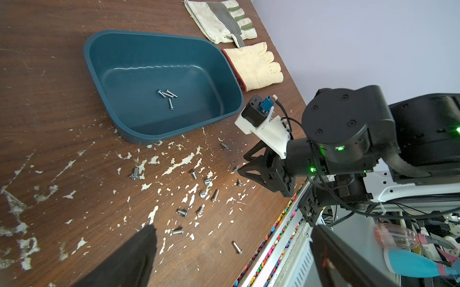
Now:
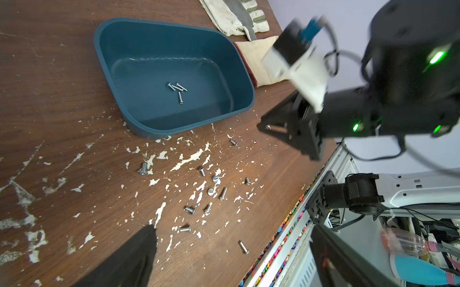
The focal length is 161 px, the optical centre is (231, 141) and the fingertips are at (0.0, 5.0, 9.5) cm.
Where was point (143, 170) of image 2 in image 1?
[135, 175]
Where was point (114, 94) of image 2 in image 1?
[104, 102]
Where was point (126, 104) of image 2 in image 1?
[117, 111]
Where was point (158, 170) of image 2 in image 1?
[150, 175]
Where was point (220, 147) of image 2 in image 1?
[212, 150]
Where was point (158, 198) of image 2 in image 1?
[150, 202]
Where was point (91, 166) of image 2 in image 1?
[83, 173]
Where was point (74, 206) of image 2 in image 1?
[66, 212]
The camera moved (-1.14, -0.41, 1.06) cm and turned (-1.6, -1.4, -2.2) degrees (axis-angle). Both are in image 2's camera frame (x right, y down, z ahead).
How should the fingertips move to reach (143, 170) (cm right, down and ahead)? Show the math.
In image 1: (135, 175)
Lens distortion: small
Corrected for the turn = (135, 175) rotated by (1.6, 1.4, 2.2) degrees = (140, 166)
Disparity in y = 166 - 170 = -4 px, too small to triangulate
Estimated depth ≈ 23.6 cm
Right of the camera ≈ -12.9 cm
Down from the camera ≈ 4.0 cm
Offset = (right, down, depth) - fingertips = (-12.9, 4.0, 23.6) - (0.0, 5.0, 9.5) = (-12.9, -1.0, 14.1) cm
Between the fingers? no
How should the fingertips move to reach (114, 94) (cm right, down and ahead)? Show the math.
In image 1: (104, 102)
Lens distortion: small
Corrected for the turn = (104, 102) rotated by (1.6, 1.4, 2.2) degrees = (111, 93)
Disparity in x = 111 - 114 = -3 px, too small to triangulate
Estimated depth ≈ 18.9 cm
Right of the camera ≈ -13.8 cm
Down from the camera ≈ -5.2 cm
Offset = (right, down, depth) - fingertips = (-13.8, -5.2, 18.9) - (0.0, 5.0, 9.5) = (-13.8, -10.2, 9.4) cm
Between the fingers? no
